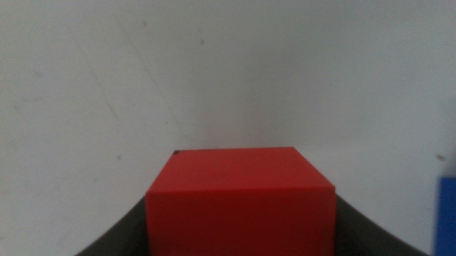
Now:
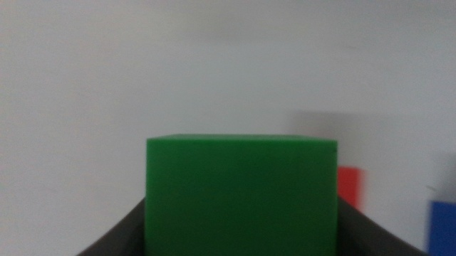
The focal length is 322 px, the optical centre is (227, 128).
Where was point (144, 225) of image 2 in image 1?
on the gripper
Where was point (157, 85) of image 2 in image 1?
out of view
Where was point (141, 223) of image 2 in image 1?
on the gripper
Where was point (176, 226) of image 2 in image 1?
moved
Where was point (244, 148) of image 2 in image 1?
moved
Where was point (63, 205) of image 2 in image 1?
out of view
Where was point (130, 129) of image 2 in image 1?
out of view
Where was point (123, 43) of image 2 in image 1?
out of view
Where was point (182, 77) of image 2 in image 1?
out of view
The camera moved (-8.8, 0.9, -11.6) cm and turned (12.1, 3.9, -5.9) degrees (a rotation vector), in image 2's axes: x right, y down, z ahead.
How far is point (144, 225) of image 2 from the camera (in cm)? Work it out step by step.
Same point in image 1: it moves with the camera, so can't triangulate
Depth by eye ≈ 9.0 cm
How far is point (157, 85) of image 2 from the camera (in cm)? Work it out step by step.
Same point in image 1: out of view, so can't triangulate
Depth by eye ≈ 27.0 cm
